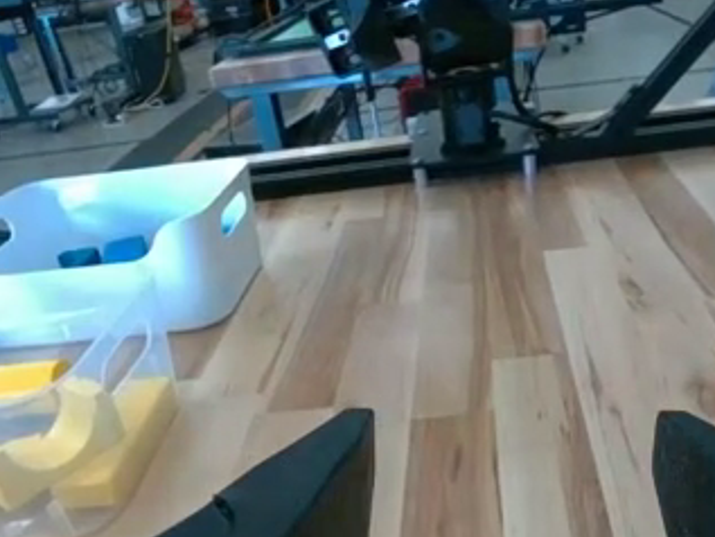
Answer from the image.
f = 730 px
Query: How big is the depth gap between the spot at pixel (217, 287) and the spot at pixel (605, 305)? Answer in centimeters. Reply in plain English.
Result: Approximately 7.5 cm.
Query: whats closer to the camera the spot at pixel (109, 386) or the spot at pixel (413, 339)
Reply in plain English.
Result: the spot at pixel (109, 386)
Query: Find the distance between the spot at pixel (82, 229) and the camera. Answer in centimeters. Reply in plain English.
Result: Depth: 65.1 cm.
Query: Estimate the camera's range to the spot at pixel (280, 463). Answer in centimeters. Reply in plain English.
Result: Depth: 8.5 cm.
